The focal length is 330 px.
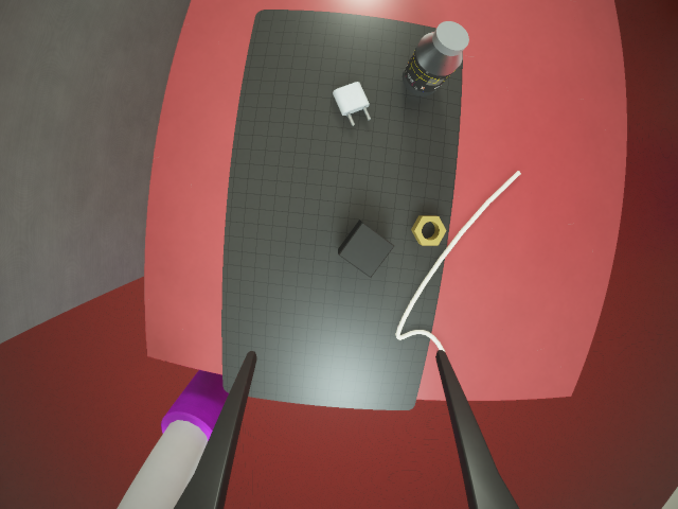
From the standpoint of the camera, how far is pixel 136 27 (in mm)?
483

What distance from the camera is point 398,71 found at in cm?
33.8

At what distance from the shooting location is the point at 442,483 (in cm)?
136.7

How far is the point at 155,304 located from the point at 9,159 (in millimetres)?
318

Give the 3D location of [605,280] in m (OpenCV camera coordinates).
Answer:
(0.403, 0.039, 0.383)

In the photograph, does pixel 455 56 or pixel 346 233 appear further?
pixel 346 233

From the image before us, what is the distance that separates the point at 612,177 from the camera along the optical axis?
1.177 ft

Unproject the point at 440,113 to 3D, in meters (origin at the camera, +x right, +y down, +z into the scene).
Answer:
(0.117, -0.163, 0.346)

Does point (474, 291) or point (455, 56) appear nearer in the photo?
point (455, 56)

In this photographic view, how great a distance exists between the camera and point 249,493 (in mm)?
1362

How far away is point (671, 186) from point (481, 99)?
185.8 centimetres

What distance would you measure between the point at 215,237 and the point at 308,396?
0.232m

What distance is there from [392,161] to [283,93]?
14.7 cm

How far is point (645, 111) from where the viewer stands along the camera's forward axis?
1.071 metres

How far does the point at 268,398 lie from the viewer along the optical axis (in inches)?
15.75

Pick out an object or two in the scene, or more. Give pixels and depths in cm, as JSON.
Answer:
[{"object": "bottle", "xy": [435, 58], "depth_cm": 25.1}, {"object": "block", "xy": [364, 248], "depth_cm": 32.9}, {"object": "nut", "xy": [436, 232], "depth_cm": 35.9}, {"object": "charger", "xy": [352, 100], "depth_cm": 32.8}]

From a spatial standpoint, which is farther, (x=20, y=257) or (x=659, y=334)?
(x=659, y=334)

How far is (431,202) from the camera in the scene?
0.363m
